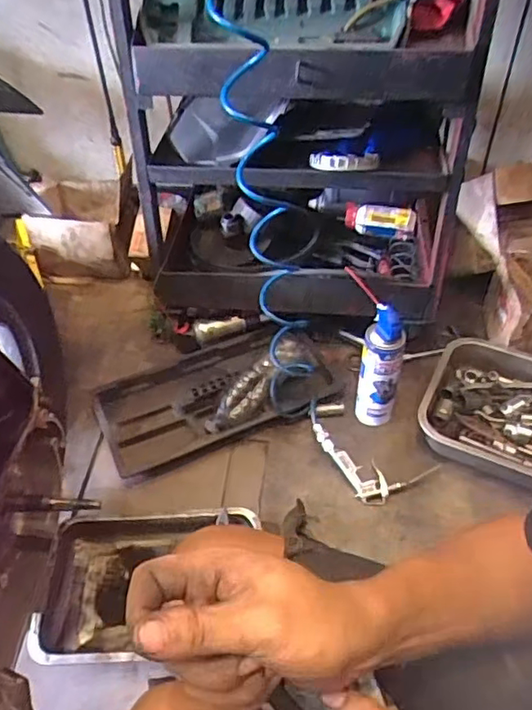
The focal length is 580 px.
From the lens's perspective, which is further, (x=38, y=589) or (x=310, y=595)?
(x=38, y=589)

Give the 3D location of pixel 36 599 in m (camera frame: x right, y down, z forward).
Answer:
(-0.271, 0.289, 0.687)

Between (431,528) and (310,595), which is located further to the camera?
(431,528)

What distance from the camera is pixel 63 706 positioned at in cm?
79.5

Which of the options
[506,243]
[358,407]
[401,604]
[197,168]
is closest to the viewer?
[401,604]

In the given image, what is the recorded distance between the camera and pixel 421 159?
105.0 cm

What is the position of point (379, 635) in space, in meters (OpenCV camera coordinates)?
(0.062, 0.153, 0.316)

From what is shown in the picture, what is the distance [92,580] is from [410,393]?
25.90 inches

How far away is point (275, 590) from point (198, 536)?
0.203m

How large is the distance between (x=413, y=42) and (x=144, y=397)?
2.464 feet

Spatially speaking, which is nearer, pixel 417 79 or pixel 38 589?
pixel 38 589

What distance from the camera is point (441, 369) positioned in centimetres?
109.7

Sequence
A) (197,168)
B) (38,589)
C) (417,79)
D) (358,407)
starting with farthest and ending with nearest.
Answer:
(358,407) → (197,168) → (417,79) → (38,589)

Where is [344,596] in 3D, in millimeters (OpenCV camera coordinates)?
(42, 130, 313)

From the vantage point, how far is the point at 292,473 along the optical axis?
1.015m

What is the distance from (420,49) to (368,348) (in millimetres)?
448

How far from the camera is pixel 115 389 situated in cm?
112.7

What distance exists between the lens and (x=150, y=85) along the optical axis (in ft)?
3.010

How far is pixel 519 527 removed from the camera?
1.439 feet

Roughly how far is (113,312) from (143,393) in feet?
1.152

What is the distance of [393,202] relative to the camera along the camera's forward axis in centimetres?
127.7

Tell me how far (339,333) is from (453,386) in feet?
0.861

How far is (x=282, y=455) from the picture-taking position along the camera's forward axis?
1.045 metres
